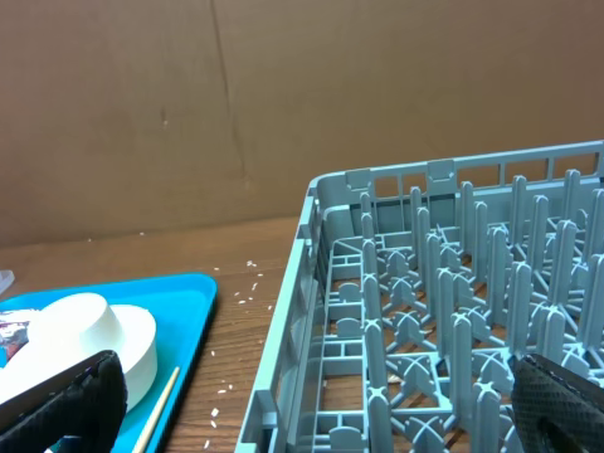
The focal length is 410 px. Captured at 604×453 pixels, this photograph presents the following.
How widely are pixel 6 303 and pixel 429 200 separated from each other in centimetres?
53.4

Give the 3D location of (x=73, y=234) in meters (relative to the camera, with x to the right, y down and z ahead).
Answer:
(-0.390, 0.014, 0.711)

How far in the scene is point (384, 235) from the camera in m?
0.490

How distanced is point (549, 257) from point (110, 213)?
2.084ft

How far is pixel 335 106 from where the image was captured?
22.33 inches

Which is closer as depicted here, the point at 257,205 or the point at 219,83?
the point at 219,83

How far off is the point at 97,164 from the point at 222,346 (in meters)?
0.406

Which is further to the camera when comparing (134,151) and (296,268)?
(134,151)

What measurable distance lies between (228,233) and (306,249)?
313mm

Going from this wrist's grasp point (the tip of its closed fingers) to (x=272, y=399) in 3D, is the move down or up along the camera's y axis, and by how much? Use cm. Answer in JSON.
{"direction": "down", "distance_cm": 5.1}

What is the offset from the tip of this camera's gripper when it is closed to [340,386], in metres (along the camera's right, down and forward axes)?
(0.027, 0.092, 0.225)

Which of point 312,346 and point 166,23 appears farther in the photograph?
point 166,23

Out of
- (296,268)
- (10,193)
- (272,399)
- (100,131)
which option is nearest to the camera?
(272,399)

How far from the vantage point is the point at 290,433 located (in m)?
0.222

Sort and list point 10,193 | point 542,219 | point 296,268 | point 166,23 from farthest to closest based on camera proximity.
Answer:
point 10,193, point 166,23, point 542,219, point 296,268

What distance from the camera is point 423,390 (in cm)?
28.9

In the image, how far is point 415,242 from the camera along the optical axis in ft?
1.475

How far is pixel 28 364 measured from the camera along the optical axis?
13.06 inches

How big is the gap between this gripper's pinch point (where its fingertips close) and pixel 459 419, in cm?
21.6

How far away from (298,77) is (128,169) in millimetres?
301

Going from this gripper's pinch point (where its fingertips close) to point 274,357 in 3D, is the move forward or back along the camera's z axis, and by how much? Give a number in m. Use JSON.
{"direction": "forward", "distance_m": 0.123}

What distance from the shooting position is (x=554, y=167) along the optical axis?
438 mm

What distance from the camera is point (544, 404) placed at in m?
0.081

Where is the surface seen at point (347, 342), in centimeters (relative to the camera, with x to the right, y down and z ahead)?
(3.9, 9.8, 34.2)

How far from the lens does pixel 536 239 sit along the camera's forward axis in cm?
37.5

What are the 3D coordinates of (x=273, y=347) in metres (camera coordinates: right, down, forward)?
(-0.015, 0.067, 0.226)

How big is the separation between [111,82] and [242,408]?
1.595ft
